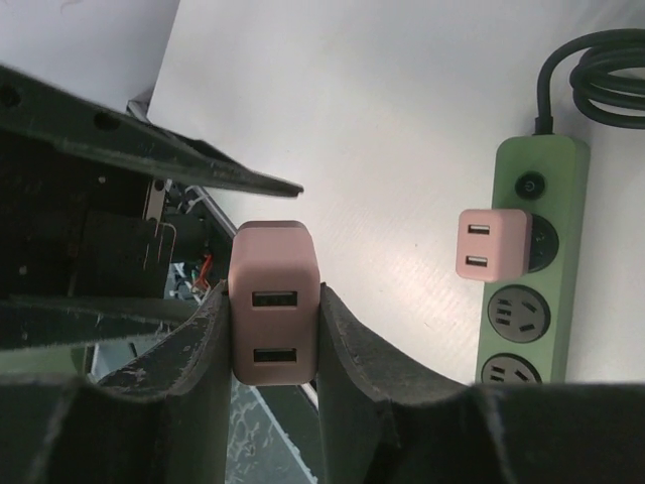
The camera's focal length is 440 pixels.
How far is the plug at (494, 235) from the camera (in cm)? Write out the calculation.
Actual size ~ 4.0 cm
Edges: (491, 282), (496, 208)
Apparent size = sqrt((496 - 491)**2 + (282 - 208)**2) = 74 px
Distance from the camera = focal length * actual size / apparent size = 440 * 4.0 / 74 = 23.8 cm
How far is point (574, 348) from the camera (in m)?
0.273
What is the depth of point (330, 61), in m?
0.408
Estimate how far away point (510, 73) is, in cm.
29.4
